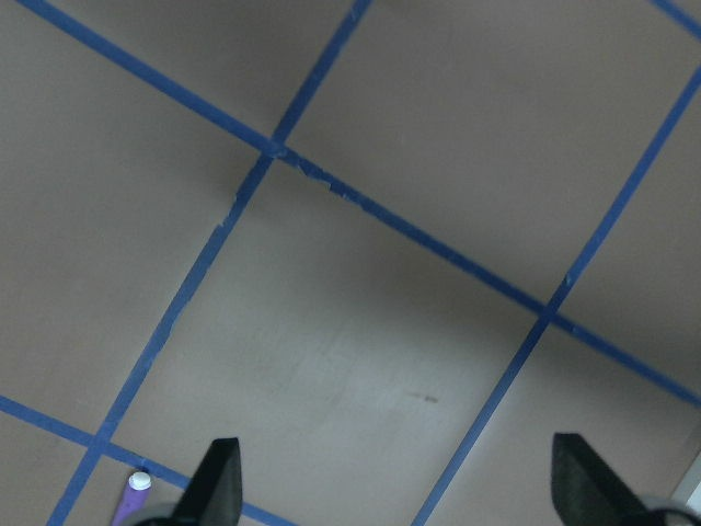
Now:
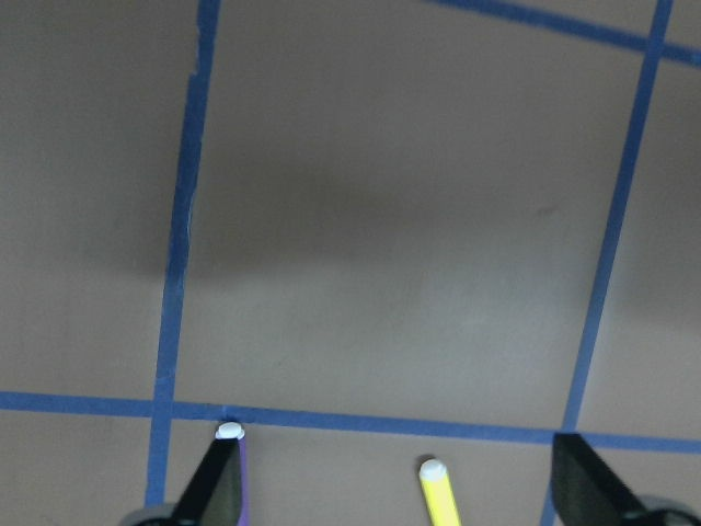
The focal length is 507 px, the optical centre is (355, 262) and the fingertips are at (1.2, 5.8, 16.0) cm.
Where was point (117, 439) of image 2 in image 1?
[56, 455]
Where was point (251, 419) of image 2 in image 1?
[159, 475]
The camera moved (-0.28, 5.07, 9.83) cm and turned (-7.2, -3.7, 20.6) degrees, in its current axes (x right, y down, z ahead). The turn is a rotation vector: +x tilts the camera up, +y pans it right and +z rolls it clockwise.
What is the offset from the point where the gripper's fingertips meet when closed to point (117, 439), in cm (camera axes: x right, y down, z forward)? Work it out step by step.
Same point in image 1: (56, 455)
Lens distortion: small
Without the rotation = (56, 455) rotated by (7.2, 3.7, -20.6) degrees = (179, 460)
Disparity in x = 179 - 117 = 62 px
Pixels from centre = 179 - 355 = -176 px
Depth = (focal length × move right - pixels from centre × move ahead) / disparity = (507 × (-0.28) - (-176) × 9.83) / 62 = (-141.96 - (-1730.08)) / 62 = 1588.12 / 62 = 25.6 cm
Right of the camera = (x - centre x) × depth / focal length = (117 - 355) × 25.6 / 507 = -12.0 cm
Down from the camera = (y - centre y) × depth / focal length = (439 - 262) × 25.6 / 507 = 8.9 cm
Offset = (right, down, depth) - fingertips = (-12.0, 8.9, 25.6) - (1.2, 5.8, 16.0) = (-13.2, 3.1, 9.6) cm
Would the fingertips close on that exact spot? no
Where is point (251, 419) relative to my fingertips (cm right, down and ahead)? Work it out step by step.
Same point in image 1: (159, 475)
Lens distortion: small
Without the rotation = (159, 475) rotated by (7.2, 3.7, -20.6) degrees = (274, 447)
Disparity in y = 447 - 419 = 28 px
Pixels from centre = 447 - 262 = 185 px
Depth = (focal length × move down - pixels from centre × move ahead) / disparity = (507 × 5.07 - 185 × 9.83) / 28 = (2570.49 - 1818.55) / 28 = 751.94 / 28 = 26.9 cm
Right of the camera = (x - centre x) × depth / focal length = (251 - 355) × 26.9 / 507 = -5.5 cm
Down from the camera = (y - centre y) × depth / focal length = (419 - 262) × 26.9 / 507 = 8.3 cm
Offset = (right, down, depth) - fingertips = (-5.5, 8.3, 26.9) - (1.2, 5.8, 16.0) = (-6.7, 2.5, 10.9) cm
Would the fingertips close on that exact spot? no
